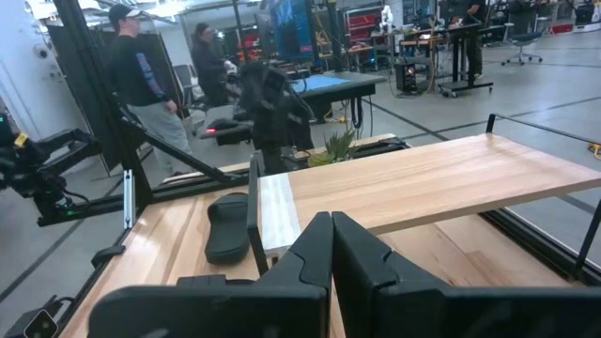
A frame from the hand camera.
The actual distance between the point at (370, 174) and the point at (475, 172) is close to 13.7 cm.
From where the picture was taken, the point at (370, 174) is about 44.4 cm away.
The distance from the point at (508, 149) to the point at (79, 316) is 71.3 cm.
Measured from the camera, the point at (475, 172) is 39.9 cm away.
